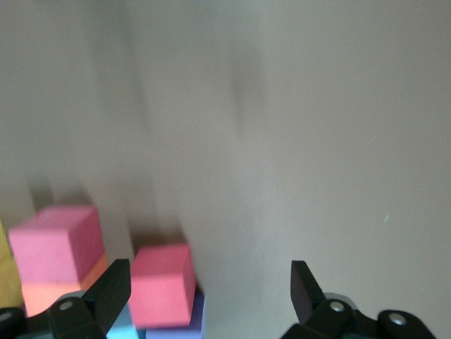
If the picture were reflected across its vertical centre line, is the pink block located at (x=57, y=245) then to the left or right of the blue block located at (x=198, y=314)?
right
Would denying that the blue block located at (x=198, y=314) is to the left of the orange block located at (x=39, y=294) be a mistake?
no
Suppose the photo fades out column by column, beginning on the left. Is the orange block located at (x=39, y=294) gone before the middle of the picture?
yes
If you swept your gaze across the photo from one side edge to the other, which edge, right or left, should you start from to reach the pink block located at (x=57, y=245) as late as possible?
right
